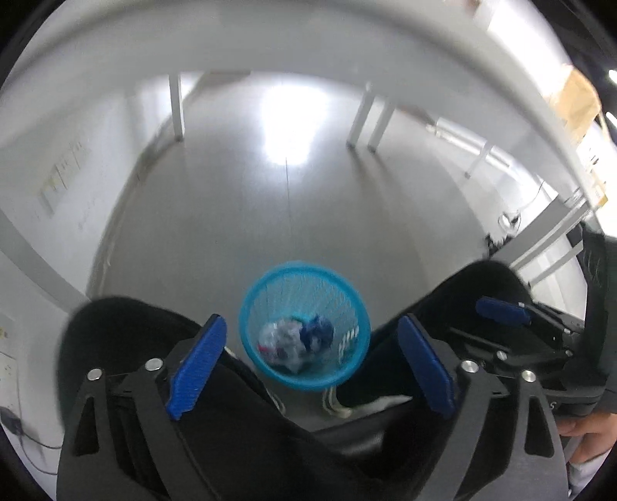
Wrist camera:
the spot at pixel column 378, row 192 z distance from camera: 44.9 in
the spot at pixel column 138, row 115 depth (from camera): 28.2 in
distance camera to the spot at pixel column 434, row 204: 47.8 in
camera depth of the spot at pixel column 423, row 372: 3.4 in
